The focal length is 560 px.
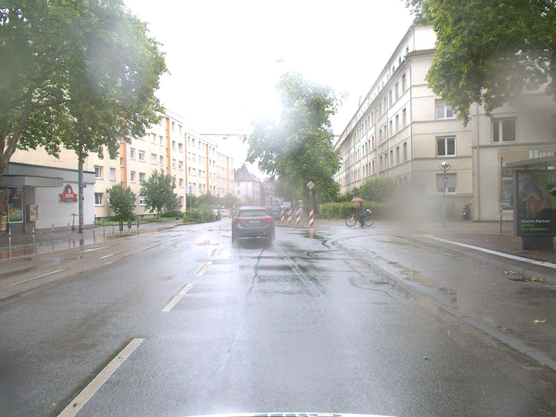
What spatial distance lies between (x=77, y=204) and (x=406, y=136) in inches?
1136

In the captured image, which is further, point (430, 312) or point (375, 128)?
point (375, 128)

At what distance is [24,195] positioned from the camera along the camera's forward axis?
36.1 metres

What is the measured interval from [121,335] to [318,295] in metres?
30.8

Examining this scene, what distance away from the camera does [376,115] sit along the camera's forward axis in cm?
7111

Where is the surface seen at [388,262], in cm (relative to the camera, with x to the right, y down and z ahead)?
(306, 143, 1560)

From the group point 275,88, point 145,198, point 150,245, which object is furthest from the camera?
point 145,198

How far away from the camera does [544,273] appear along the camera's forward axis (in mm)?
12103

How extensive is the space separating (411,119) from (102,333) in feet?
147

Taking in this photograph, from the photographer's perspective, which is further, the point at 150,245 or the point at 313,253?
the point at 313,253

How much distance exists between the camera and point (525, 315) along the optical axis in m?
8.21

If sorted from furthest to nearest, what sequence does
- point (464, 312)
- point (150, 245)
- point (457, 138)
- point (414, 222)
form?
point (457, 138), point (414, 222), point (150, 245), point (464, 312)

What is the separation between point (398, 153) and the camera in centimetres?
5475

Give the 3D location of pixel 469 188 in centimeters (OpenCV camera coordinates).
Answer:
(1582, -154, 4666)

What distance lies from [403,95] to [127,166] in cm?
3437

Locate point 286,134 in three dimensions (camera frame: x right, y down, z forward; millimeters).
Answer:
(922, -8223, 65348)

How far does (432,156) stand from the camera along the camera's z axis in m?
47.7

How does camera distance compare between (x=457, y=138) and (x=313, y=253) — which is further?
(x=457, y=138)

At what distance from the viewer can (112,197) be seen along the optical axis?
6095 cm

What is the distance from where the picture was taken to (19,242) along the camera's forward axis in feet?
95.2

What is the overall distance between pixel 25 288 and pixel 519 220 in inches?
529

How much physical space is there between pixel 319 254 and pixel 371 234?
11459 mm

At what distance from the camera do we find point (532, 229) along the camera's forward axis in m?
16.8
